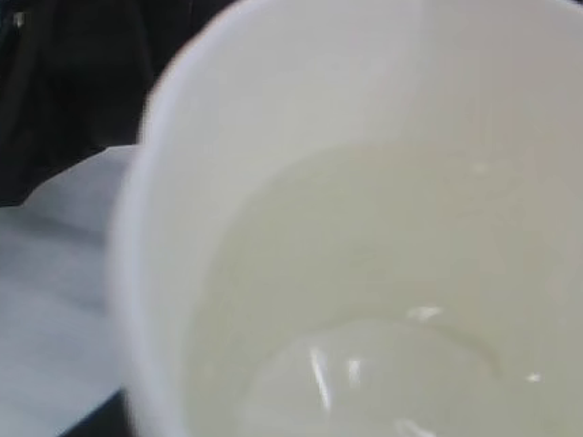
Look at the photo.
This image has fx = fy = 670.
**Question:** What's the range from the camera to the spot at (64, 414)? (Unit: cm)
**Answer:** 22.4 cm

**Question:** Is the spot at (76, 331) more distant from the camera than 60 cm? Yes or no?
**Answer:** no

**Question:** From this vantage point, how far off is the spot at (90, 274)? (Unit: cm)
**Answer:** 26.8 cm

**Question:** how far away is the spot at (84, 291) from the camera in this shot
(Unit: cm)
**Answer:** 26.2 cm

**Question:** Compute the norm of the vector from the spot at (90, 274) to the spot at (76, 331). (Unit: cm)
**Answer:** 2.7 cm

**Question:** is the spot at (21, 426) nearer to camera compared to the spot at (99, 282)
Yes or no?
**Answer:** yes

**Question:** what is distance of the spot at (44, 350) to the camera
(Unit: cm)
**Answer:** 24.0 cm

